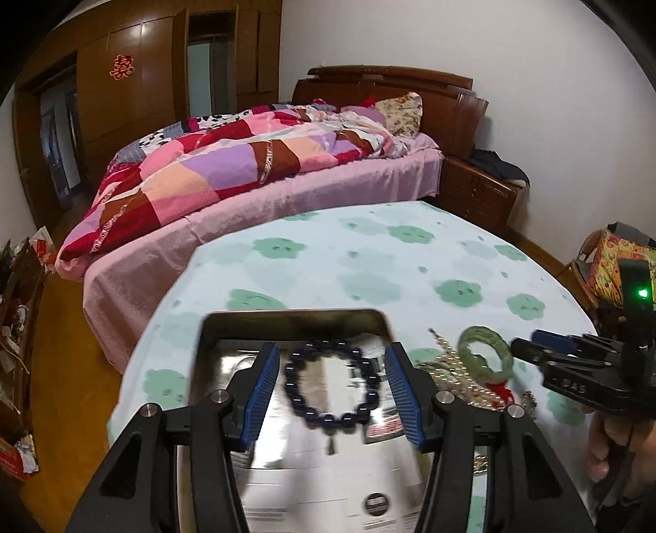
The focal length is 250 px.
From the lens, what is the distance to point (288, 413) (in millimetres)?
172

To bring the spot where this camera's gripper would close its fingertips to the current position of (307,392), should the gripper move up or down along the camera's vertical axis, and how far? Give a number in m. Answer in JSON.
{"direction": "down", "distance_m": 0.053}

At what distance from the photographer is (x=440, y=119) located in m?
1.332

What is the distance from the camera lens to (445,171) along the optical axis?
139.7 cm

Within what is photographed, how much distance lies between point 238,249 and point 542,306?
424 mm

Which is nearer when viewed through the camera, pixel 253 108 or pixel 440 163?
pixel 440 163

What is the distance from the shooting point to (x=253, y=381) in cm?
8.7

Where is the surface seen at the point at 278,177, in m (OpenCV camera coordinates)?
(-0.190, -0.381, 0.850)

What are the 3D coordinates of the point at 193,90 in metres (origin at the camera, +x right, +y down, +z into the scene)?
(-1.963, -2.745, 2.406)

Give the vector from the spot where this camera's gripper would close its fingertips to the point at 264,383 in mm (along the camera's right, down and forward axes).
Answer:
(-26, 5, -39)

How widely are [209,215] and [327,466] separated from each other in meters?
0.738

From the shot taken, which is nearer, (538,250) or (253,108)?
(538,250)

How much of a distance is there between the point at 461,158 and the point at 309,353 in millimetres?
1699

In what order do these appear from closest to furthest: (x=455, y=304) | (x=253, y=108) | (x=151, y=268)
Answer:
(x=455, y=304), (x=151, y=268), (x=253, y=108)

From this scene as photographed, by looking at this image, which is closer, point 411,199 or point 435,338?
point 435,338

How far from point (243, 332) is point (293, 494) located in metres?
0.140

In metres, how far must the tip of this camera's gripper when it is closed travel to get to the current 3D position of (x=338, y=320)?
0.076

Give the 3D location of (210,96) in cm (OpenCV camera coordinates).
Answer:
(-178.4, -275.5, 266.9)

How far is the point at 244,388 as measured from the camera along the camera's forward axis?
82 millimetres

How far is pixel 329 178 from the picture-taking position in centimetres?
94.2

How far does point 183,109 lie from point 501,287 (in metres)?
3.173

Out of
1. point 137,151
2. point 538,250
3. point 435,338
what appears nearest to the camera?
point 435,338

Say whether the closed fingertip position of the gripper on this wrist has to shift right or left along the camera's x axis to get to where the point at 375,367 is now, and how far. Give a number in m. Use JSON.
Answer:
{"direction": "right", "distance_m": 0.038}

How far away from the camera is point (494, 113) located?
1.174 meters

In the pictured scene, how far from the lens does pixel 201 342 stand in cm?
17.2

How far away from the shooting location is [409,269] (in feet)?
0.994

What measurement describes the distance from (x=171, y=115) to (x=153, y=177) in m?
2.435
